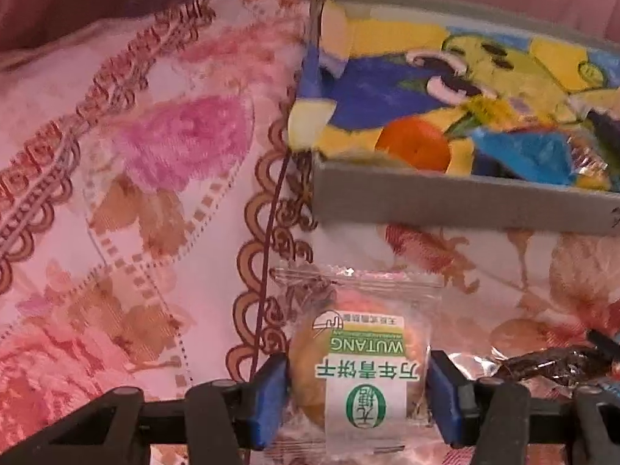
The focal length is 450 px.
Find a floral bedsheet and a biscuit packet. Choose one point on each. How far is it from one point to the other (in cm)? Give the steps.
Floral bedsheet: pixel (80, 219), depth: about 22.0 cm
Biscuit packet: pixel (359, 330), depth: about 14.0 cm
Offset across the image: about 16.2 cm
Depth offset = 22.0 - 14.0 = 8.0 cm
Total distance = sqrt(offset across the image^2 + depth offset^2) = sqrt(16.2^2 + 8.0^2) = 18.1 cm
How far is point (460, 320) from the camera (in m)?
0.224
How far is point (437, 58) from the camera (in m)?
0.345
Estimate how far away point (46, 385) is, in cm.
15.6
